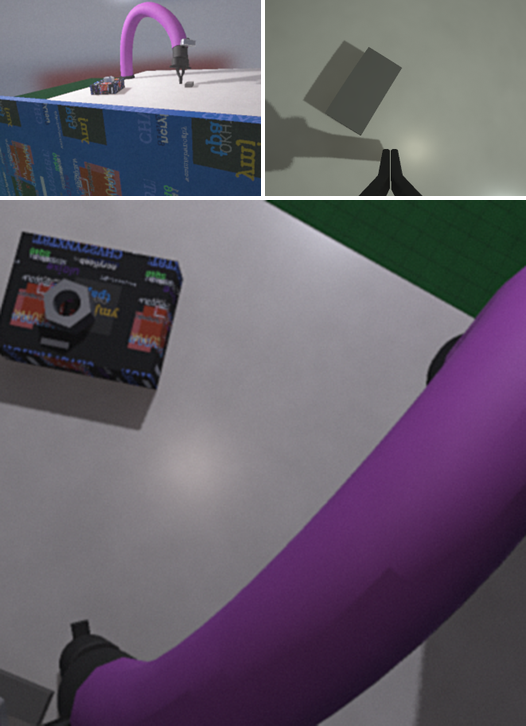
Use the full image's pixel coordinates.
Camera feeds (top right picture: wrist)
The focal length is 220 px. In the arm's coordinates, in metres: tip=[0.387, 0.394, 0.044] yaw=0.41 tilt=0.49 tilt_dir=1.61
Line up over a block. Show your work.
Block: at (363, 91)
Spot straight below the gripper: (388, 155)
Error right in the image ≈ -0.021 m
Error up in the image ≈ 0.045 m
Image right, in the arm's axes = (cos(yaw), sin(yaw)) = (cos(0.41), sin(0.41)) = (0.917, 0.399)
Image up, in the arm's axes = (-sin(yaw), cos(yaw)) = (-0.399, 0.917)
Move = error right × image right + error up × image up = -0.021 × (0.917, 0.399) + 0.045 × (-0.399, 0.917) = (-0.037, 0.033) m
Goal = tip + move = (0.387, 0.394) + (-0.037, 0.033) = (0.350, 0.427) m
Distance to move = √((-0.037)² + 0.033²) = 0.050 m
Lined up already (within 0.02 m)? 0.050 ≥ 0.02, so no
